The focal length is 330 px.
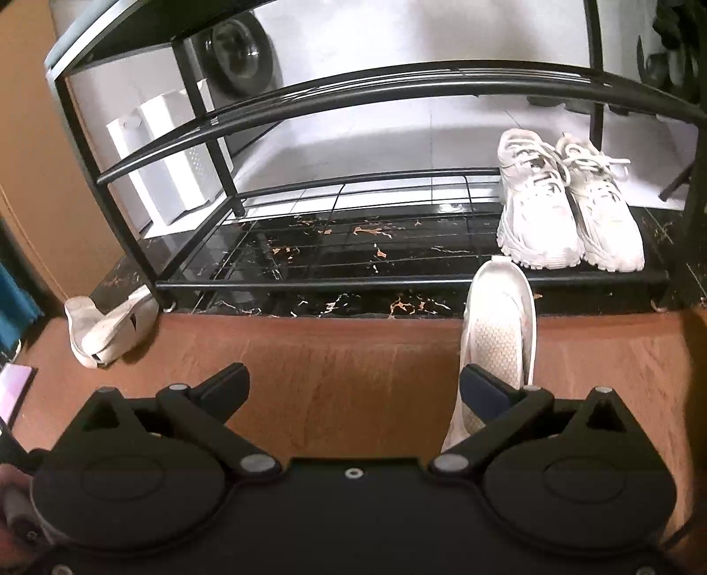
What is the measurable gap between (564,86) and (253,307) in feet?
1.51

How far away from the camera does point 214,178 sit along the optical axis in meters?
0.85

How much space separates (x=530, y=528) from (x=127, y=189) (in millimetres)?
1024

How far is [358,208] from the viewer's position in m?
0.62

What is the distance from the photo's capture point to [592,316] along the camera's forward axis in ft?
1.05

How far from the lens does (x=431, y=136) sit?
0.88 m

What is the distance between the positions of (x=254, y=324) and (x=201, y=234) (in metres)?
0.26

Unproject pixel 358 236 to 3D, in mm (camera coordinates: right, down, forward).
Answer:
(5, -88, 543)

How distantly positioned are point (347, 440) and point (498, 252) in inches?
12.88

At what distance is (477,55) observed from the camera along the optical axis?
1.17 m

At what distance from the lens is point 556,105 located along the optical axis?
100.6 cm

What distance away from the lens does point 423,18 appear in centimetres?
109.9

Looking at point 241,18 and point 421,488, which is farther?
point 241,18

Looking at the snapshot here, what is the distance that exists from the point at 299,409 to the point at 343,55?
158.8 centimetres

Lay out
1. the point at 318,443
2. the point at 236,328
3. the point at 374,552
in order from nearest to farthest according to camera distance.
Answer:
the point at 374,552 → the point at 318,443 → the point at 236,328

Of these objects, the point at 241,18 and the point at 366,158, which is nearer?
the point at 366,158

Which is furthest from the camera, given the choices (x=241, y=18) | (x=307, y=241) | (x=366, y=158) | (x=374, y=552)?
(x=241, y=18)

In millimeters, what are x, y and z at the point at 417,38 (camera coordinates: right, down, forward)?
(287, -1154, 1177)

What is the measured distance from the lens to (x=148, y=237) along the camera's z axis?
794mm

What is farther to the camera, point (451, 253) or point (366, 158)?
point (366, 158)

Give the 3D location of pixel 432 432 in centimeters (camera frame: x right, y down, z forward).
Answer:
(7.2, 13.2, 28.0)

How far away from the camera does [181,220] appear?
0.81 m

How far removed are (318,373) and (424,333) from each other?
0.13m
